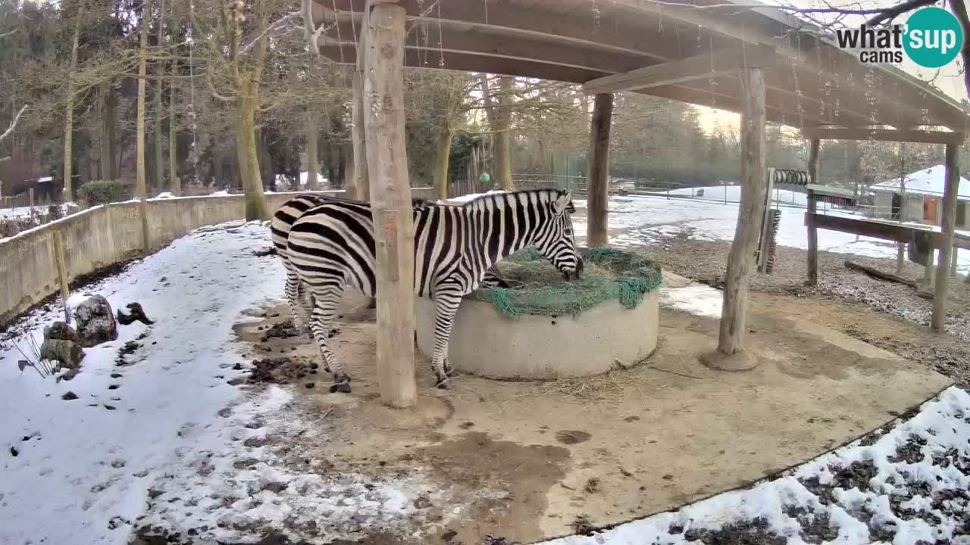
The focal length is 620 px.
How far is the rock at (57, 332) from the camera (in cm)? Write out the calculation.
Endpoints: (43, 330), (75, 332)
Actual span ≈ 33.5 cm
Span in pixels = √((75 - 43)² + (332 - 330)²) = 32 px
Distance from the camera = focal length · actual span / span in pixels = 620 · 33.5 / 32 = 649.1 cm
